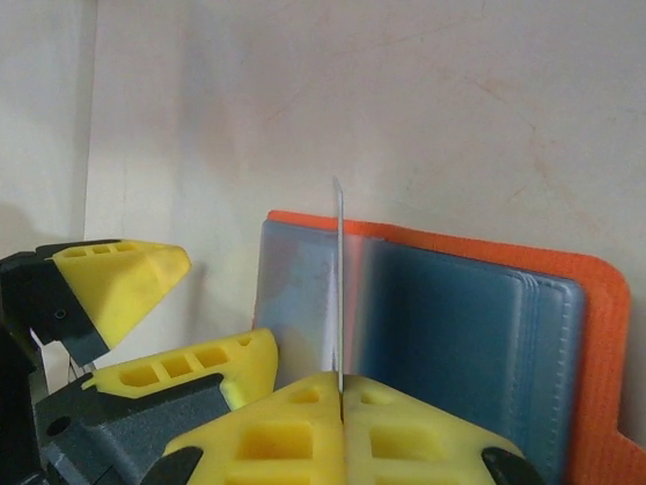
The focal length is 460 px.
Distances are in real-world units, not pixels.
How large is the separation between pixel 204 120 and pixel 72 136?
436 mm

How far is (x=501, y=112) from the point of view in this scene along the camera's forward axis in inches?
4.30

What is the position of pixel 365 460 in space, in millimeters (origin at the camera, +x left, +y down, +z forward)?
(-6, 30, 62)

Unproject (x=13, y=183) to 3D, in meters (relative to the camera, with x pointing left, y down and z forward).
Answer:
(0.390, -0.075, 0.577)

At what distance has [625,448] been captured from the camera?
0.080 m

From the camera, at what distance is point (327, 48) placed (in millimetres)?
169

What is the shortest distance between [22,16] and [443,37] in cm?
62.5

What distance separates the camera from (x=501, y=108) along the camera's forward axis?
0.358 feet

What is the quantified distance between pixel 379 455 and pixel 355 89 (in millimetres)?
119

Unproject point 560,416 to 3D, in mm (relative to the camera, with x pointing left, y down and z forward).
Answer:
(-45, 33, 84)

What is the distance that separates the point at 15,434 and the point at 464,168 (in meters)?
0.166

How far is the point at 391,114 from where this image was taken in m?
0.140

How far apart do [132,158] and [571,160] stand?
0.383 metres

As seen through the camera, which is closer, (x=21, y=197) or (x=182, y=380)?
(x=182, y=380)

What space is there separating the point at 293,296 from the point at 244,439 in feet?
0.327

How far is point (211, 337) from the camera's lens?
9.84 inches

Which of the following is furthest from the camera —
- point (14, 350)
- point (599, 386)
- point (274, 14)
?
point (274, 14)

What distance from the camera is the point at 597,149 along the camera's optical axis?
3.59 inches

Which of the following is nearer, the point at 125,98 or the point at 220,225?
the point at 220,225

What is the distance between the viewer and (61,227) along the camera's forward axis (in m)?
0.617

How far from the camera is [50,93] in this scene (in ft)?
1.917

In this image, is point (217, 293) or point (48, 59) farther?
point (48, 59)

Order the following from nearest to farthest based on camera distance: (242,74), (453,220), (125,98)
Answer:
1. (453,220)
2. (242,74)
3. (125,98)
